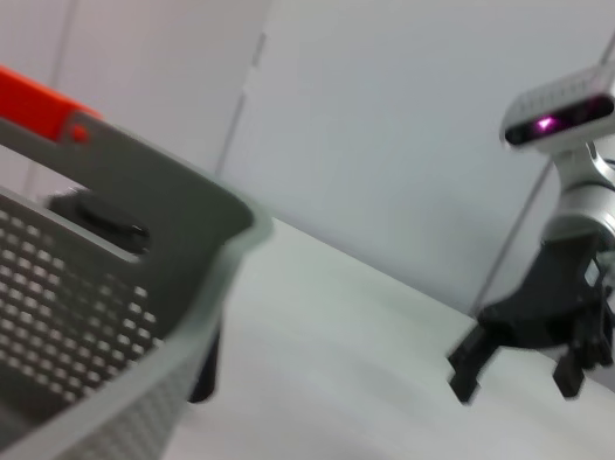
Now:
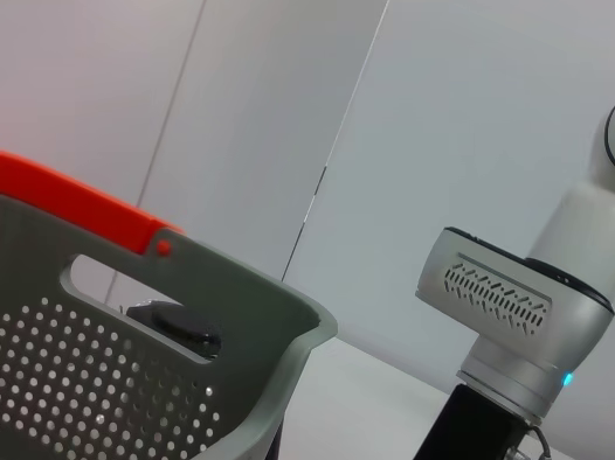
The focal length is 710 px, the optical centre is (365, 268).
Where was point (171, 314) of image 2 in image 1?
[94, 205]
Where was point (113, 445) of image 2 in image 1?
[43, 344]
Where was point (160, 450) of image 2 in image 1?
[93, 349]
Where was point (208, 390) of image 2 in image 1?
[139, 289]
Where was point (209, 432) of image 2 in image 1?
[145, 333]
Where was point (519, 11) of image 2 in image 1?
out of view
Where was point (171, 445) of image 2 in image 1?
[105, 345]
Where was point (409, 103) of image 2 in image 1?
out of view
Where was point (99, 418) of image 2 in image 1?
[26, 317]
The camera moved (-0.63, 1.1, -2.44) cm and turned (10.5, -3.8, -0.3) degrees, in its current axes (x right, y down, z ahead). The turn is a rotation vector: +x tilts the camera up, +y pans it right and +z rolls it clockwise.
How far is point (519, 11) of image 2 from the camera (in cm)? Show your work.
Same point in image 1: out of view, so can't triangulate
Depth: about 84.7 cm
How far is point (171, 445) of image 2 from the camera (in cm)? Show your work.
Same point in image 1: (105, 345)
Lens distortion: small
With the camera's turn undone = (105, 345) rotated by (-10.5, 3.8, 0.3) degrees = (148, 476)
Parallax in y = 476 - 445 = 31 px
Pixels from centre = 476 - 268 = 208 px
Depth = (focal length * move down - pixels from centre * move ahead) / parallax = (710 * 1.1 - 208 * (-2.44)) / 31 = (781 - (-507.52)) / 31 = 1288.52 / 31 = 41.6 cm
